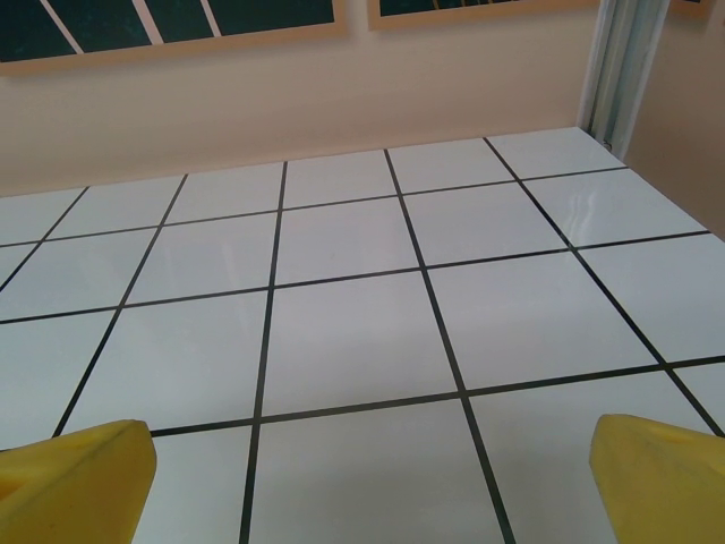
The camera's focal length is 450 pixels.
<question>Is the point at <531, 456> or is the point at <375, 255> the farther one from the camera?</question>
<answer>the point at <375, 255></answer>
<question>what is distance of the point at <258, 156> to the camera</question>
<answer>The point at <258, 156> sits about 47.9 cm away.</answer>
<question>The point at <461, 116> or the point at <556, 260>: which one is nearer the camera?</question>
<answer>It looks like the point at <556, 260> is nearer.</answer>
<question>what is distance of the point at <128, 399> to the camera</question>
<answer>I'd estimate 23.2 cm.</answer>
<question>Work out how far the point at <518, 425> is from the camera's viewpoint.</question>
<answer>It's roughly 20.0 cm from the lens.</answer>
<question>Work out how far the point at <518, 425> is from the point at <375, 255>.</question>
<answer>It's about 15.0 cm.</answer>
